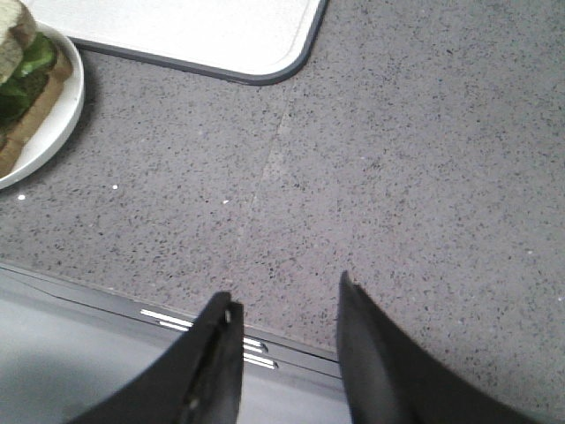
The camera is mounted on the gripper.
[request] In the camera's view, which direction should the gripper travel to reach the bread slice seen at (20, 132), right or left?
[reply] left
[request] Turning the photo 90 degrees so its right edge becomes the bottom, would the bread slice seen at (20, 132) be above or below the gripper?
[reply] above
